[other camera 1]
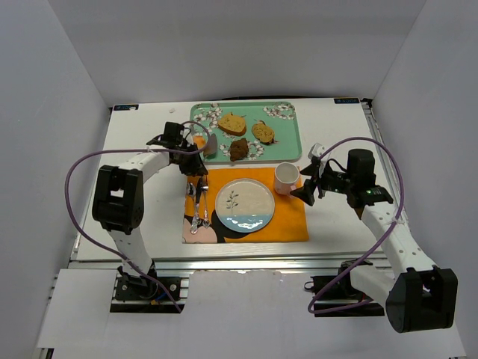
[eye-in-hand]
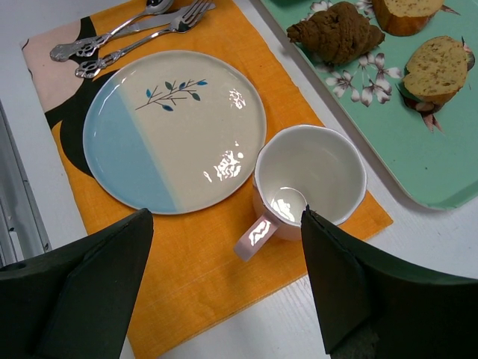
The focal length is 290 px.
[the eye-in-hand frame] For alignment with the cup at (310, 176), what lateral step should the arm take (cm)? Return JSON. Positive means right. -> {"right_cm": 7.1}
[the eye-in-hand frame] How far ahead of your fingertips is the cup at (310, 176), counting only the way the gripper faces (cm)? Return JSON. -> {"value_cm": 9.5}
